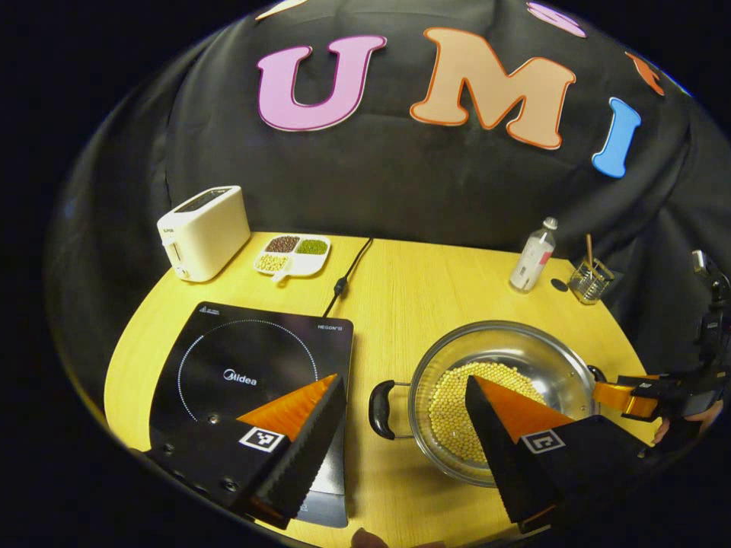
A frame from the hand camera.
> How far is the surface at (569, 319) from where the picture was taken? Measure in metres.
0.372 m.
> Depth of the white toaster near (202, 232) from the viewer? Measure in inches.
15.7 in.
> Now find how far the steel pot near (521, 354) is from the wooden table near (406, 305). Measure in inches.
8.4 in.
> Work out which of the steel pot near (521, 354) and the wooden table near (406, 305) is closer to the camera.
The steel pot.
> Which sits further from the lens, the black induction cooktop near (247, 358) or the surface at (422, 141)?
The surface at (422, 141).
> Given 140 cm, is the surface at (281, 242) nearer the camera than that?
Yes.
